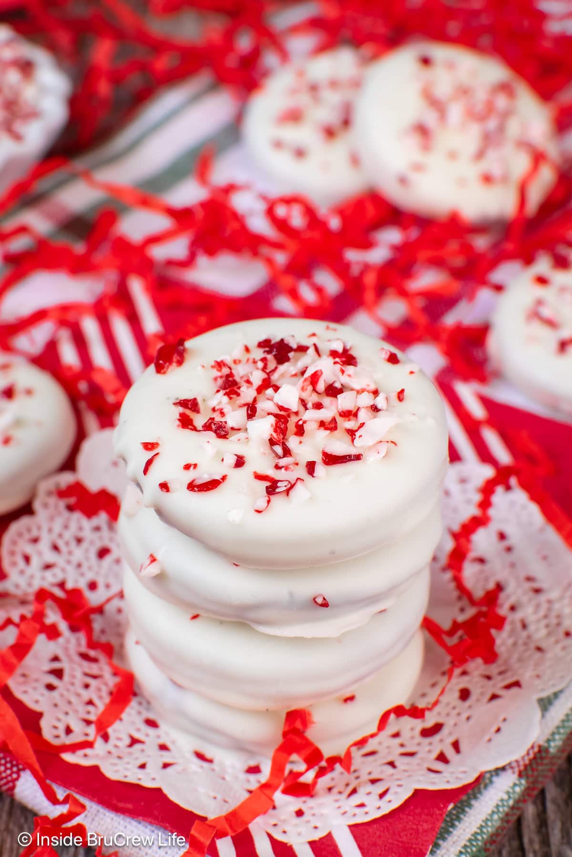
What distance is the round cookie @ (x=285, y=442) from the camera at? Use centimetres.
It's 22 cm away.
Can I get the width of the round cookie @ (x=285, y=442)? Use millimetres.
I'd say 52 mm.
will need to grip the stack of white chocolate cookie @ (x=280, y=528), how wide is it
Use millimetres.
Just about 51 mm.
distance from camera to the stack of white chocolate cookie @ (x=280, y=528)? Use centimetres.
I'd estimate 21 cm.
